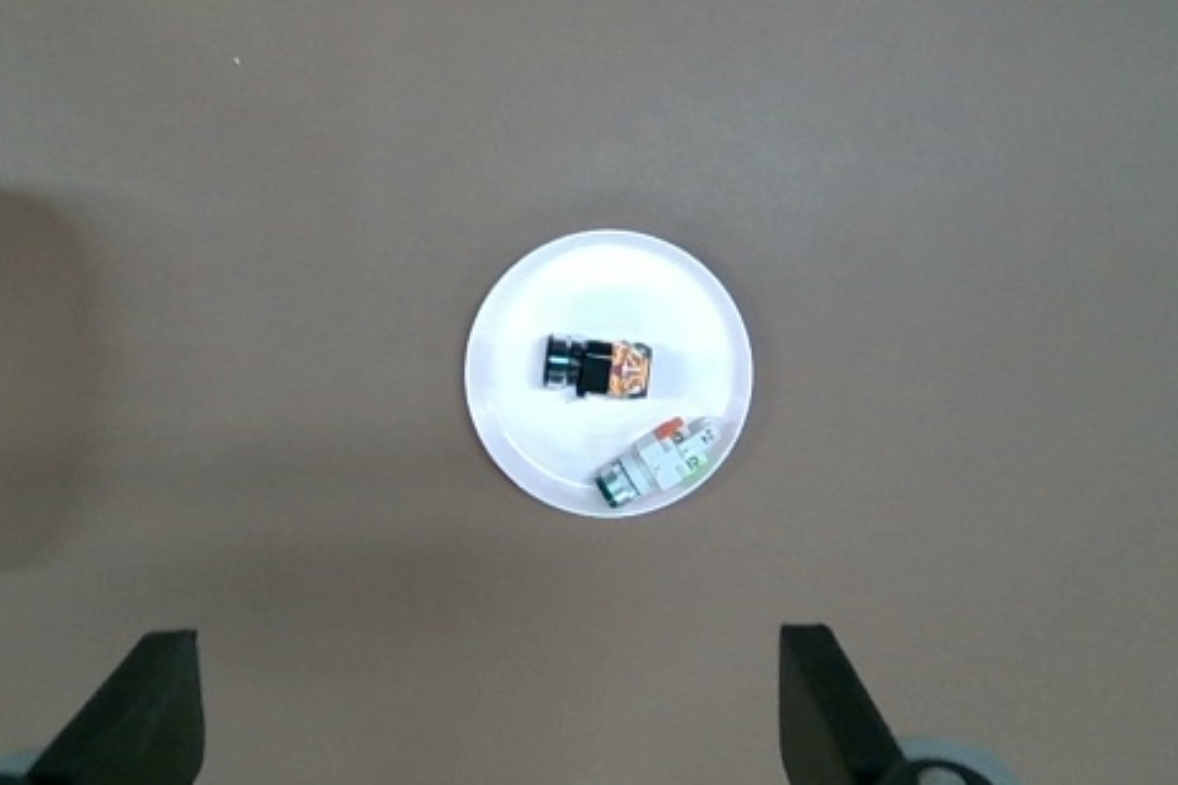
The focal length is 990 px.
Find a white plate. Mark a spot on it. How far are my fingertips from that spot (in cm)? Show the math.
Where the fingertips would meet: at (489, 646), depth ≈ 16.4 cm
White plate: at (602, 283), depth ≈ 64.3 cm
Ahead = object depth - fingertip depth = 64.3 - 16.4 = 47.9 cm
Right of the fingertips ≈ 4.3 cm
Down from the fingertips ≈ -6.3 cm
Distance = √(ahead² + right² + down²) = √(47.9² + 4.3² + (-6.3)²) = 48.5 cm
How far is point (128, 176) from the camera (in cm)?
65.1
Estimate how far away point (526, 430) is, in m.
0.64
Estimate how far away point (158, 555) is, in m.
0.65
